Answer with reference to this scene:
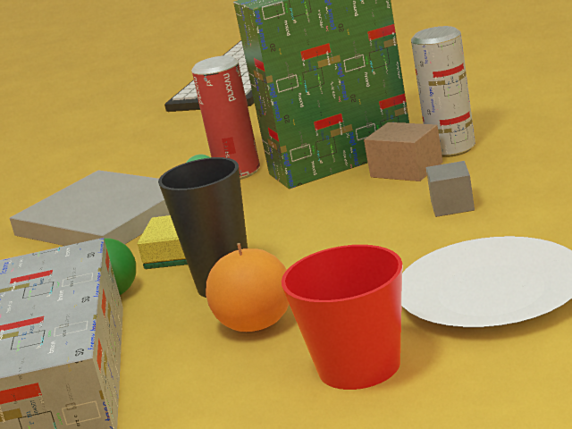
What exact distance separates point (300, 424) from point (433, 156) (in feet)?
1.534

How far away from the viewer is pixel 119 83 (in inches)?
70.41

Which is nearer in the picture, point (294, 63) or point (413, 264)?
point (413, 264)

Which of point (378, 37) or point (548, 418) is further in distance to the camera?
point (378, 37)

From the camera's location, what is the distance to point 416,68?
1.228 m

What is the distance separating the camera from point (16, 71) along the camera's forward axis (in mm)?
1984

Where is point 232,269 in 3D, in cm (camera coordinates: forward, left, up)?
(94.7, 4.4, -4.5)

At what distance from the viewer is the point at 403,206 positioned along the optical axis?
1.157 metres

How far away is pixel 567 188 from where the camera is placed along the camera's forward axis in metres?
1.122

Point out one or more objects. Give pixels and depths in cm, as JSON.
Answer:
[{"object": "plate", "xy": [489, 281], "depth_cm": 96.9}, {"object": "box", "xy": [94, 210], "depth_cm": 124.2}]

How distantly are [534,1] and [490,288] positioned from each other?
3.050 ft

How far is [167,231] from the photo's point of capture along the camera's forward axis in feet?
3.714

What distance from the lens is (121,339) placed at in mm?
1007

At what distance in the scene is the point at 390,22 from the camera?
4.066 ft

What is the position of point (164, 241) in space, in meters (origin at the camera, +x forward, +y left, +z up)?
(1.116, 0.118, -0.026)

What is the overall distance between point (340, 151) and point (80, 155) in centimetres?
40.3

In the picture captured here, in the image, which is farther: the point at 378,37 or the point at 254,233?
the point at 378,37

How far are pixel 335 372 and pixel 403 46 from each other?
908mm
